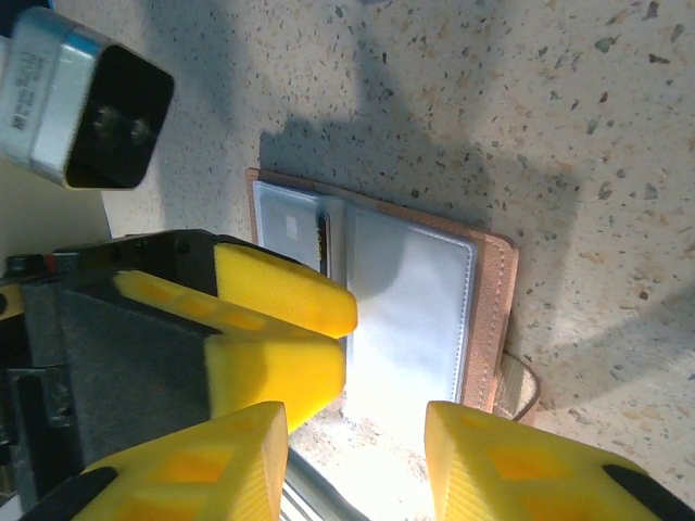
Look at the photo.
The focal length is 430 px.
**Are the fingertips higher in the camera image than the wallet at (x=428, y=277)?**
No.

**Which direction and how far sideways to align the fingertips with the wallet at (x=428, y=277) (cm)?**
That's 2.5 centimeters right.

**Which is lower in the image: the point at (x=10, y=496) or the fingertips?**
In the image, the point at (x=10, y=496) appears lower than the fingertips.

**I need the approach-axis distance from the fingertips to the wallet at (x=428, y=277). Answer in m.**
Still 0.061 meters.

